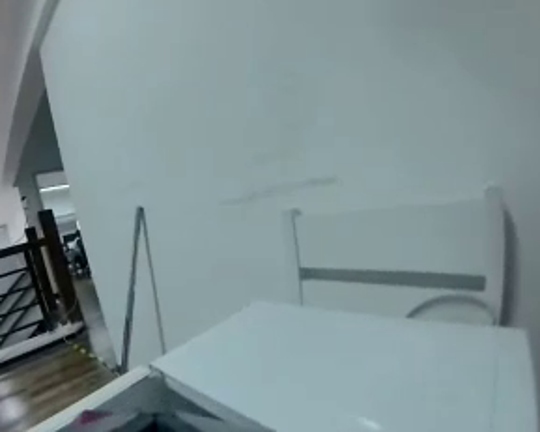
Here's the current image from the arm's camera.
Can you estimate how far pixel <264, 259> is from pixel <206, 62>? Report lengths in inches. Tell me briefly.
roughly 18.5 in
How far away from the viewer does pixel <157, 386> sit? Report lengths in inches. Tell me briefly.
13.0 in.
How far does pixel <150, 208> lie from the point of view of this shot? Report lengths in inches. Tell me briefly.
Around 34.1 in.
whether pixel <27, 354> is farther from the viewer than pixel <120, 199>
yes
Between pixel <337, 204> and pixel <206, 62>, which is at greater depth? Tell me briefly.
I'd go with pixel <206, 62>.
